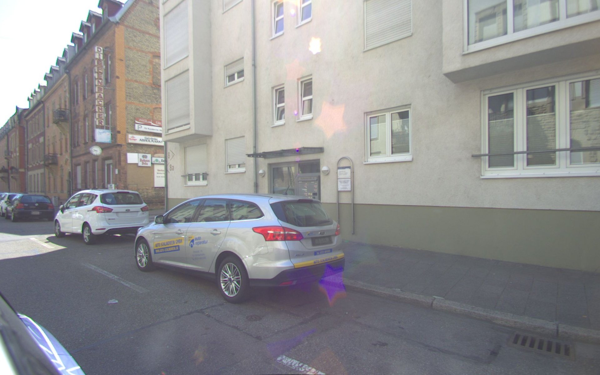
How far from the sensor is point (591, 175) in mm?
5074

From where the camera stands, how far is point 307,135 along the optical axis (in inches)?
357

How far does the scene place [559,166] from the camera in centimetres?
542

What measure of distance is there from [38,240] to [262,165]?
7.57 metres

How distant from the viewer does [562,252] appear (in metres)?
5.32

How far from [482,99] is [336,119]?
343 cm

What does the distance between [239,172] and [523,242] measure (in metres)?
8.58

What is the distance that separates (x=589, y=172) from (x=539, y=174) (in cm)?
66

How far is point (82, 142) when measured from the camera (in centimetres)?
2526

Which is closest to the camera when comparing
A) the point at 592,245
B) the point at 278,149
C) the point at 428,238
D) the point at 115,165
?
the point at 592,245

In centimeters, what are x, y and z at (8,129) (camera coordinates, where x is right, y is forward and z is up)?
(-5164, 5622, 991)

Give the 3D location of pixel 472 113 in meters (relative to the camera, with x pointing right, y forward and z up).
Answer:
(3.52, 6.19, 1.40)

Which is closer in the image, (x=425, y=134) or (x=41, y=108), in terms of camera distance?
(x=425, y=134)

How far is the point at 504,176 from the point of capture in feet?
19.0

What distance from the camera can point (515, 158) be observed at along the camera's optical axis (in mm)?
5911

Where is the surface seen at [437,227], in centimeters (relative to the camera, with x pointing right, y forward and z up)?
(305, 668, -86)

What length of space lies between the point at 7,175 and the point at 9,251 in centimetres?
6470

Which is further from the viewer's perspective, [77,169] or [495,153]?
[77,169]

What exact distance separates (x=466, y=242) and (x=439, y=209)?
79 centimetres

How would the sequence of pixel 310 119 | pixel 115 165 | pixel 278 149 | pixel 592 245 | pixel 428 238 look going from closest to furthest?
pixel 592 245
pixel 428 238
pixel 310 119
pixel 278 149
pixel 115 165

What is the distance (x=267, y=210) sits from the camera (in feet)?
13.6

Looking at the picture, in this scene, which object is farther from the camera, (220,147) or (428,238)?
(220,147)

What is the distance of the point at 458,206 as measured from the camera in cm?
642
